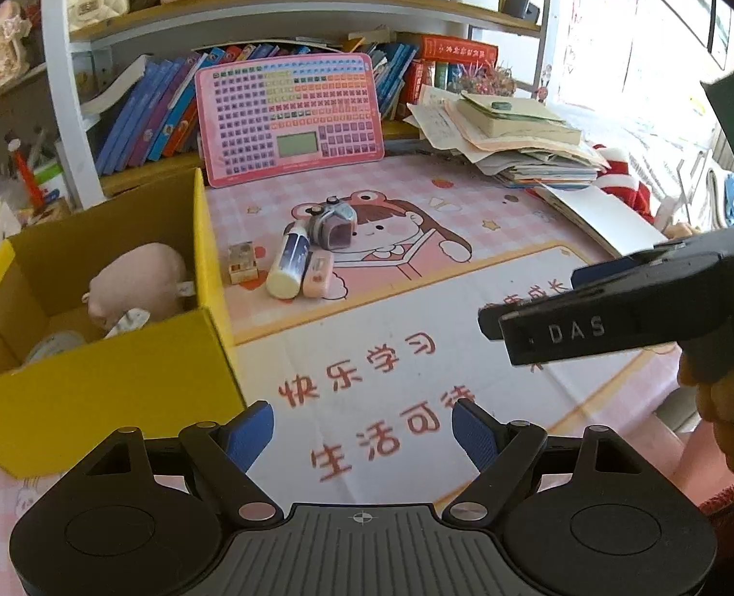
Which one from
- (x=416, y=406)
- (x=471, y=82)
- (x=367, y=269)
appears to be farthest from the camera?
(x=471, y=82)

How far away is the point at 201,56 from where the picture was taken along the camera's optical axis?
1.544ft

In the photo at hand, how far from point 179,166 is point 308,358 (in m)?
0.46

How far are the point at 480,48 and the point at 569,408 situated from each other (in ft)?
2.61

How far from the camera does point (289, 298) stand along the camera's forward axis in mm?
343

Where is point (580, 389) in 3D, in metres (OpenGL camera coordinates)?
(0.189, -0.078, -0.273)

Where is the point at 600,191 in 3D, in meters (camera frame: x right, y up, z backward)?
(0.467, 0.222, -0.598)

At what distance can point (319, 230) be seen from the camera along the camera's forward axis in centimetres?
38.9

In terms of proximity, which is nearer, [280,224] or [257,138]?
[280,224]

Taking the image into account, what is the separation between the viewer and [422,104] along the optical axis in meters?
0.67

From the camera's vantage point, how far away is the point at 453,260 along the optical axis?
1.322 feet

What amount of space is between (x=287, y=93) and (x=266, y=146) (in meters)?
0.10

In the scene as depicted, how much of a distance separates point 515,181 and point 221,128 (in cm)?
49.5

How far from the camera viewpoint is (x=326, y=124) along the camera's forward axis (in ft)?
1.88

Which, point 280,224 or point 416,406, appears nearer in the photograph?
point 416,406

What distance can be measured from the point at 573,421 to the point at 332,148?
1.783 ft

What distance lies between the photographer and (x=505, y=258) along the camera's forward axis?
0.41 meters

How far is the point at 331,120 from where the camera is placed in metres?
0.57

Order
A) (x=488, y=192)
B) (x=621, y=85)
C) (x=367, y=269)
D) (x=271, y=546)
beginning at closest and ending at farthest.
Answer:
(x=271, y=546), (x=367, y=269), (x=488, y=192), (x=621, y=85)

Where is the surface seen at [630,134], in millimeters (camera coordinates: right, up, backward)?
(1099, 709, -1107)

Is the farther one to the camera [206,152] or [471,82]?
[471,82]

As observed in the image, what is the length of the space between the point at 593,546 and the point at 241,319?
0.32 metres

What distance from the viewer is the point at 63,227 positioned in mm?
261
